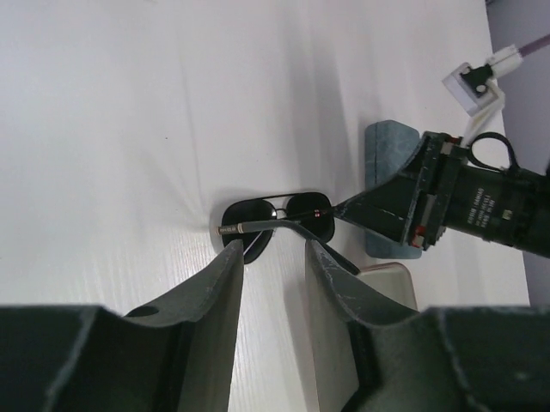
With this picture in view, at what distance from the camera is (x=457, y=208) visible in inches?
10.47

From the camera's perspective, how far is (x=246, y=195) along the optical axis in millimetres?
305

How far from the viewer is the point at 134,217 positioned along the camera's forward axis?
0.250 metres

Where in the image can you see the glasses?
[273,225]

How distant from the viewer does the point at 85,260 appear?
22.9 centimetres

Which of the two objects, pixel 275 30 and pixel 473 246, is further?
pixel 473 246

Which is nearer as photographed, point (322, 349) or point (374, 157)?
point (322, 349)

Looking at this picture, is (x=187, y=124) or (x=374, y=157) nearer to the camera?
(x=187, y=124)

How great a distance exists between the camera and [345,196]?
378 millimetres

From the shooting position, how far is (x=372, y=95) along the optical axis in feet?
1.371

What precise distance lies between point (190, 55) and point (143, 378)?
28.7cm

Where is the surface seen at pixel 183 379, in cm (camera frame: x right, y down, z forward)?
(-1.6, 3.1, 6.0)

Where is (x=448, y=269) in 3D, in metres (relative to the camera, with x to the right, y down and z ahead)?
(0.257, 0.092, 0.485)

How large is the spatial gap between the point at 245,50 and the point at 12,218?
23.5 cm

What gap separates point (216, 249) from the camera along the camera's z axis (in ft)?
0.935

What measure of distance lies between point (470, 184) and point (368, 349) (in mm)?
253

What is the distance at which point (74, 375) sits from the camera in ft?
0.110

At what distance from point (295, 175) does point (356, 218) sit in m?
0.074
